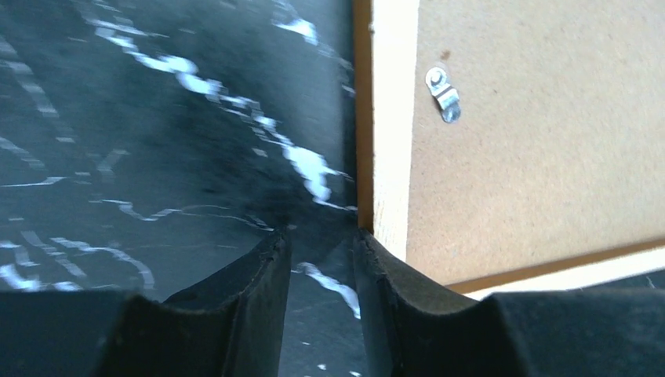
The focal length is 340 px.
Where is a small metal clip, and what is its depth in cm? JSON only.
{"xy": [444, 93], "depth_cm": 13.6}
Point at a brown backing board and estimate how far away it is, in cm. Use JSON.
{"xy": [539, 176], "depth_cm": 16.5}
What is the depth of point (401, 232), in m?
0.15
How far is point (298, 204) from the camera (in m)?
0.15
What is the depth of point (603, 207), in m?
0.19
